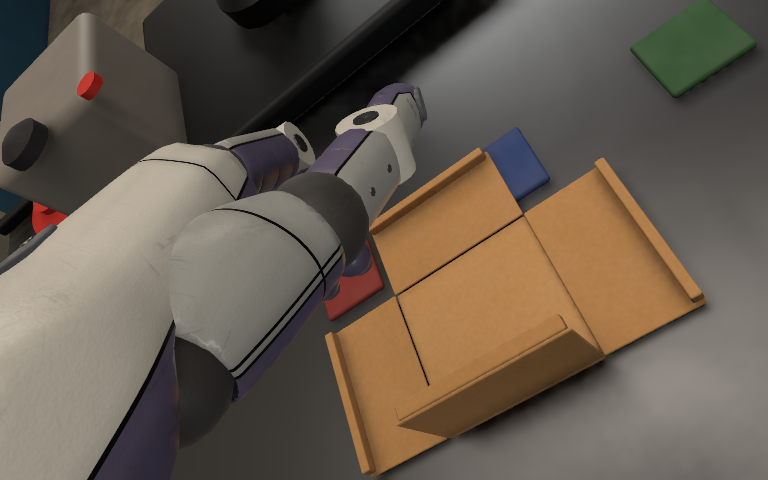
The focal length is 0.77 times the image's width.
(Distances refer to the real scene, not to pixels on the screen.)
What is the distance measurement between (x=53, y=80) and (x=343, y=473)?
2.217 feet

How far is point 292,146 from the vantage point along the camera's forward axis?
17.6 cm

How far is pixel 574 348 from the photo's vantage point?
1.509ft

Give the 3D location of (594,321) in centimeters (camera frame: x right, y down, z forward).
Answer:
(18.0, 7.0, 50.9)

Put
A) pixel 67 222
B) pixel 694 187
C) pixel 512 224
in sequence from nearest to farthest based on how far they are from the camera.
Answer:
1. pixel 67 222
2. pixel 694 187
3. pixel 512 224

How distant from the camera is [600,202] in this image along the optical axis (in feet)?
1.79

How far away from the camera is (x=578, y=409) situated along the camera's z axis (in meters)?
0.50

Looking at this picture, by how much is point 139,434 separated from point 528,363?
410 mm

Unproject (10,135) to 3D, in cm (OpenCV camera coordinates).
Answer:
(-48.6, -13.6, 77.4)

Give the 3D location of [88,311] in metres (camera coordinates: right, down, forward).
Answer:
(-0.040, 0.010, 0.081)

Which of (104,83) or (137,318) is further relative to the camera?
(104,83)

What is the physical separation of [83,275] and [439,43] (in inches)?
28.51

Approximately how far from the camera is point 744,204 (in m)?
0.49

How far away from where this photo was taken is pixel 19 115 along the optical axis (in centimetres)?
87.0

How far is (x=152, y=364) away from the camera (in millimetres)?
84

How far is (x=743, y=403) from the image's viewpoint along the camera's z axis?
1.436ft

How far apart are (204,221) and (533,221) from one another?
502 mm

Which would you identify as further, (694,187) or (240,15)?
(240,15)

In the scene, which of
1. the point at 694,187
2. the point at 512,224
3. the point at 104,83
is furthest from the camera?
the point at 104,83

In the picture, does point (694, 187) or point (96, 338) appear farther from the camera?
point (694, 187)

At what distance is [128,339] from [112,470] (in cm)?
1.8

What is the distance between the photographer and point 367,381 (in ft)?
2.02

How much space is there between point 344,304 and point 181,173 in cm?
56.1
